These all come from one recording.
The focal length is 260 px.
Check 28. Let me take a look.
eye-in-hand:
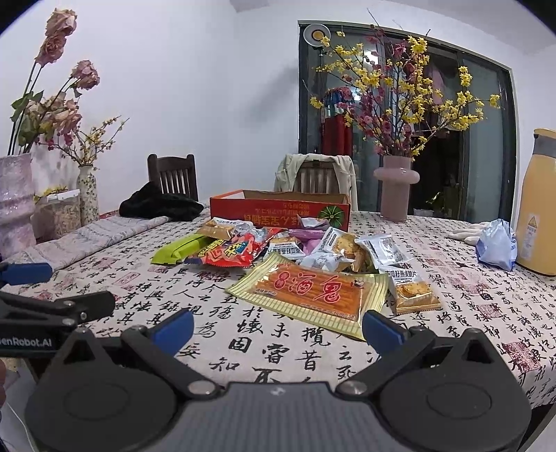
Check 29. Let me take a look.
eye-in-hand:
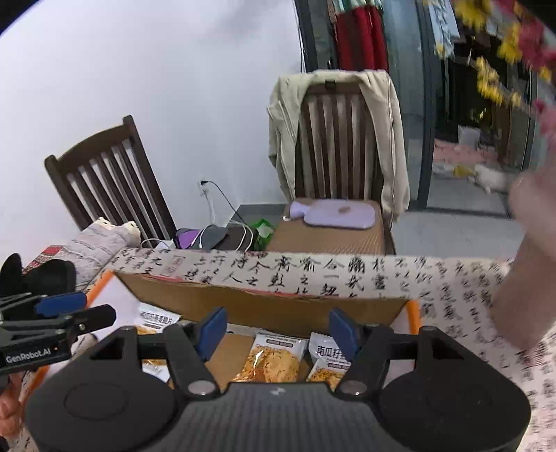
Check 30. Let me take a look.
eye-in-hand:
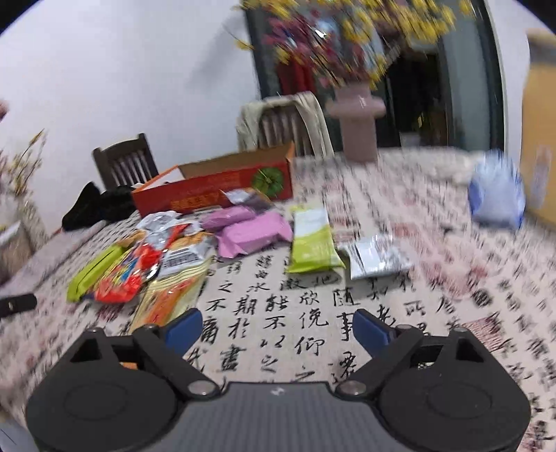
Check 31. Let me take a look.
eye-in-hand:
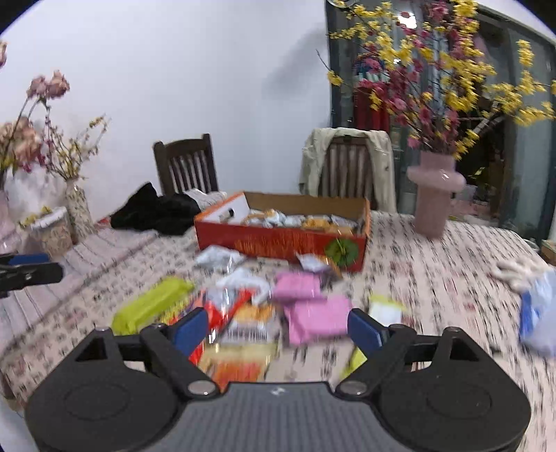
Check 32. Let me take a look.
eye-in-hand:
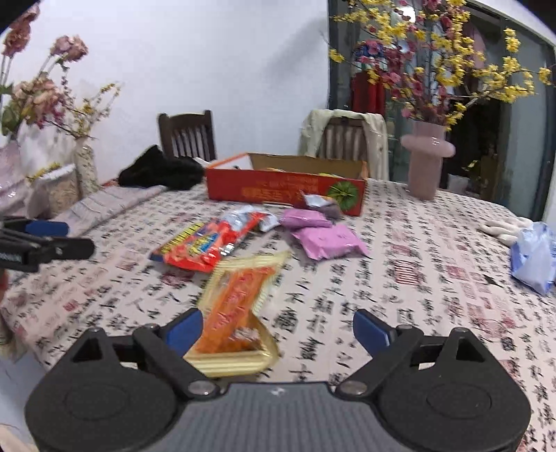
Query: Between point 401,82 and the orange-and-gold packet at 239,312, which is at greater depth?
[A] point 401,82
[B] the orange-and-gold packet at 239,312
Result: A
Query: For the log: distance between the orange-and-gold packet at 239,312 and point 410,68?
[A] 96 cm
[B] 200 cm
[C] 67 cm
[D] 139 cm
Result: C
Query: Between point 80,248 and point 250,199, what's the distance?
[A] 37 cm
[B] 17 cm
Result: A
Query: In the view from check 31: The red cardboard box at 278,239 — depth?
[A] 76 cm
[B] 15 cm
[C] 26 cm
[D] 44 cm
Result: D
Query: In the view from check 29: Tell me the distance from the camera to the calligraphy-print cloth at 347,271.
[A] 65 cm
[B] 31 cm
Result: B
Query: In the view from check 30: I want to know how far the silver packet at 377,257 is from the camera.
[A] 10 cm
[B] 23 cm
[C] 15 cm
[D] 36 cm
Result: B
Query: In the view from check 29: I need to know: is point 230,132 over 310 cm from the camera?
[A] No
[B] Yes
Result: A
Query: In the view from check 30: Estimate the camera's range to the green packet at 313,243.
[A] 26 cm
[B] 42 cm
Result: A
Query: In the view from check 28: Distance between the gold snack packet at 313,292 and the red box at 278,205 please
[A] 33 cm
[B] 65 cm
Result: A
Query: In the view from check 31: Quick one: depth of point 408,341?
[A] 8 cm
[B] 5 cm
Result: A
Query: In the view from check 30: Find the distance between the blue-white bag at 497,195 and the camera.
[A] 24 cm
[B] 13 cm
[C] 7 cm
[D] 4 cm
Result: A
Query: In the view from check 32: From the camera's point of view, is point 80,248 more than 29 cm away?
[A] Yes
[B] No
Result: B
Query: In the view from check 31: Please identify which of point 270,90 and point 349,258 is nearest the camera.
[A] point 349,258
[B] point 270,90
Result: A
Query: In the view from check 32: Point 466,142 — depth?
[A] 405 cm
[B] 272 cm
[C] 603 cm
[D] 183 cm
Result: B
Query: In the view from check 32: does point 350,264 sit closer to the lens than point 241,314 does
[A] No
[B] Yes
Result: A
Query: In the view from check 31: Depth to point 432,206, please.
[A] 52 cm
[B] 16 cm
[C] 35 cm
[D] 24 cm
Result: A
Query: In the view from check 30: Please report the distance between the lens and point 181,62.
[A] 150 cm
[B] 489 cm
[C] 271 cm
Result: A
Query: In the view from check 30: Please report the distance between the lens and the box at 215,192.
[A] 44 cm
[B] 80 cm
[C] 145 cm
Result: A
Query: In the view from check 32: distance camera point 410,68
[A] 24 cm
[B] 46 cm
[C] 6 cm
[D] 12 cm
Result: B
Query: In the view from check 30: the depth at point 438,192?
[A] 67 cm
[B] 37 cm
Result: B
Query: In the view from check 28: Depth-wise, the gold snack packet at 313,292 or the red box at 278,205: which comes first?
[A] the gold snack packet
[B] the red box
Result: A
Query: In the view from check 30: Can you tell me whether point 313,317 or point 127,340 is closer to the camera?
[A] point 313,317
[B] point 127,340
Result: B
